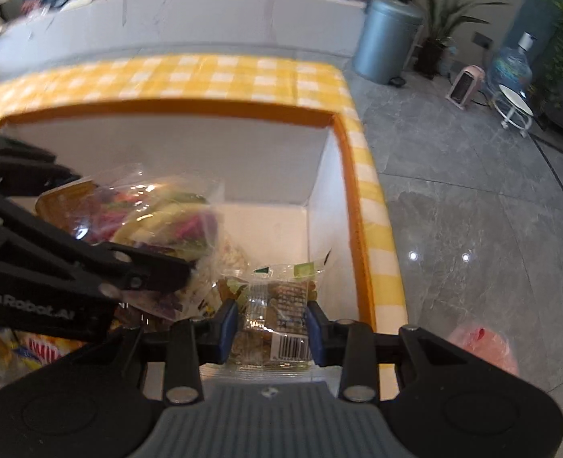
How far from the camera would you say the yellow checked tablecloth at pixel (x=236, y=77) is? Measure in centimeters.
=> approx. 40.2 cm
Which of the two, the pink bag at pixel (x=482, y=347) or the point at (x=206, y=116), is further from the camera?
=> the pink bag at pixel (x=482, y=347)
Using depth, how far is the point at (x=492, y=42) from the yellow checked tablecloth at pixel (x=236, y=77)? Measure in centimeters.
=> approx. 196.3 cm
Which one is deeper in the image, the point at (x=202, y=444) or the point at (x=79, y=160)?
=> the point at (x=79, y=160)
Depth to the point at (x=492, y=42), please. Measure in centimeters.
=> approx. 131.2 cm
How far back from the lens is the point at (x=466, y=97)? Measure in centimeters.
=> approx. 121.3 cm
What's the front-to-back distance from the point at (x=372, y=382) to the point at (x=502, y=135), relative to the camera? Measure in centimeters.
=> approx. 119.5 cm
